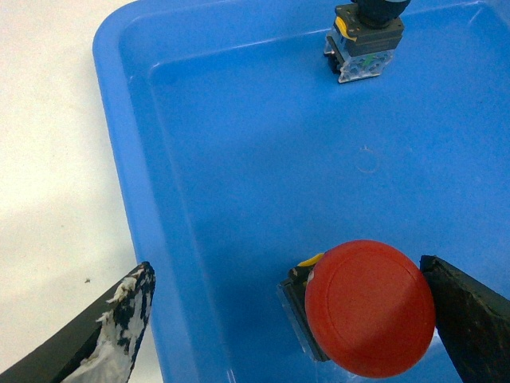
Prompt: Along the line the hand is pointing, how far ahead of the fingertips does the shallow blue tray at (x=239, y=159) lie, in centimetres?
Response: 9.8 centimetres

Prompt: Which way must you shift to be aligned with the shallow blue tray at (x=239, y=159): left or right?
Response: left

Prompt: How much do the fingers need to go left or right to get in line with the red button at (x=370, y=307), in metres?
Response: 0.021 metres right

